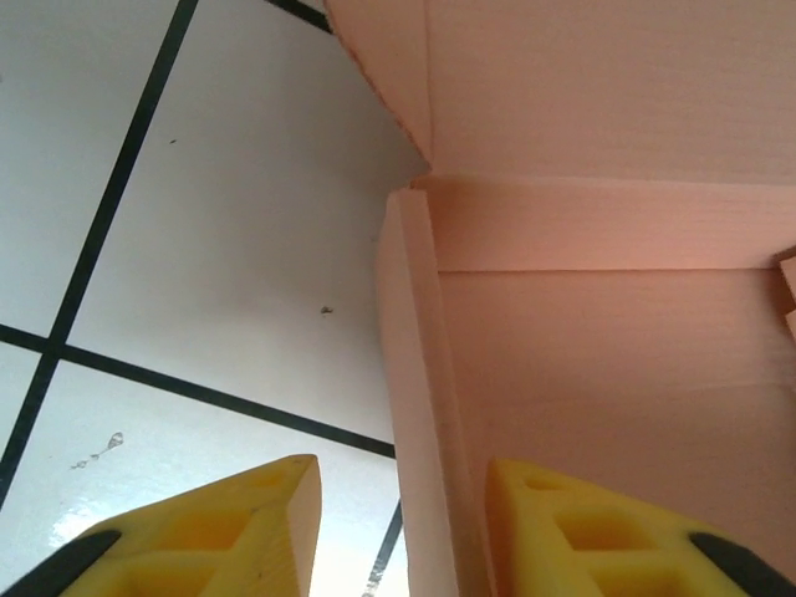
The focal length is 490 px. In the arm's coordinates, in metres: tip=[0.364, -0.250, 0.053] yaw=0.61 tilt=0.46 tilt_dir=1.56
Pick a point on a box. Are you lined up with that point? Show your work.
Box: at (587, 299)
Where the gripper would land: (403, 480)
Offset right in the image ≈ 0.069 m
Offset up in the image ≈ 0.030 m
Image right, in the arm's axes = (cos(yaw), sin(yaw)) = (cos(0.61), sin(0.61)) = (0.820, 0.573)
Image up, in the arm's axes = (-sin(yaw), cos(yaw)) = (-0.573, 0.820)
Move = offset right × image right + offset up × image up = 0.069 × (0.820, 0.573) + 0.030 × (-0.573, 0.820) = (0.039, 0.064) m
Goal = tip + move = (0.364, -0.250) + (0.039, 0.064) = (0.403, -0.186) m
Distance to move = √(0.039² + 0.064²) = 0.075 m
Lined up (within 0.02 m)? 0.075 ≥ 0.02, so no
